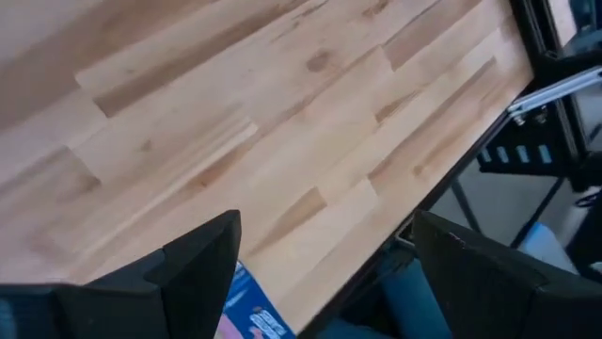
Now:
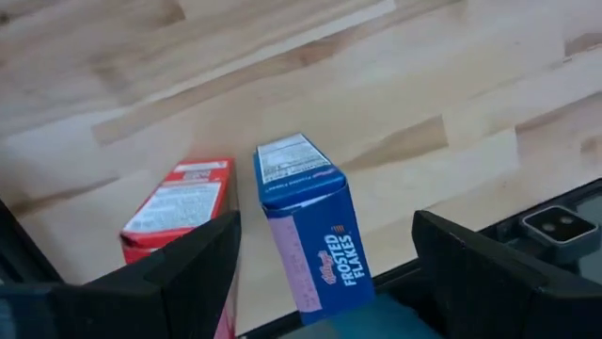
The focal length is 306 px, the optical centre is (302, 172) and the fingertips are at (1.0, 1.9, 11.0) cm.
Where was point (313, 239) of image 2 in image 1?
[243, 321]
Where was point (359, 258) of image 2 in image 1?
[278, 321]
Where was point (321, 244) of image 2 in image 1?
[249, 322]
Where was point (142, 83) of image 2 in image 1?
[76, 244]
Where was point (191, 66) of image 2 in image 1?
[115, 216]
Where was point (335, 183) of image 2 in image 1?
[245, 282]
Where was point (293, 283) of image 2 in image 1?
out of view
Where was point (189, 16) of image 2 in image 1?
[104, 180]
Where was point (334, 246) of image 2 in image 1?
[258, 320]
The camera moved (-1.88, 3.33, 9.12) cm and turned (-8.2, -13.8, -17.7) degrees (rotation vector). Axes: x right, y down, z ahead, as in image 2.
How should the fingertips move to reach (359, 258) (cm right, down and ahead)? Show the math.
In image 1: (278, 321)
Lens distortion: small
Without the rotation = (278, 321) rotated by (8.2, 13.8, 17.7) degrees = (315, 268)
Parallax in x = 315 − 359 = -44 px
Pixels from centre = 315 − 302 = 13 px
Depth = (focal length × move right − pixels from centre × move ahead) / parallax = (306 × (-1.88) − 13 × 9.12) / (-44) = (-575.28 − 118.56) / (-44) = -693.84 / (-44) = 15.8 cm
Right of the camera = (x − centre x) × depth / focal length = (359 − 302) × 15.8 / 306 = 2.9 cm
Down from the camera = (y − centre y) × depth / focal length = (258 − 172) × 15.8 / 306 = 4.4 cm
Offset = (right, down, depth) − fingertips = (2.9, 4.4, 15.8) − (1.0, 1.9, 11.0) = (1.9, 2.5, 4.8) cm
If I closed now, would that point be between the fingertips? no
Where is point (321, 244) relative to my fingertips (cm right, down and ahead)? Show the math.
In image 1: (249, 322)
Lens distortion: small
Without the rotation = (249, 322) rotated by (8.2, 13.8, 17.7) degrees = (290, 258)
Parallax in x = 290 − 321 = -31 px
Pixels from centre = 290 − 302 = -12 px
Depth = (focal length × move right − pixels from centre × move ahead) / parallax = (306 × (-1.88) − (-12) × 9.12) / (-31) = (-575.28 − (-109.44)) / (-31) = -465.84 / (-31) = 15.0 cm
Right of the camera = (x − centre x) × depth / focal length = (321 − 302) × 15.0 / 306 = 0.9 cm
Down from the camera = (y − centre y) × depth / focal length = (244 − 172) × 15.0 / 306 = 3.5 cm
Offset = (right, down, depth) − fingertips = (0.9, 3.5, 15.0) − (1.0, 1.9, 11.0) = (-0.1, 1.6, 4.0) cm
If I closed now, would that point be between the fingertips? no
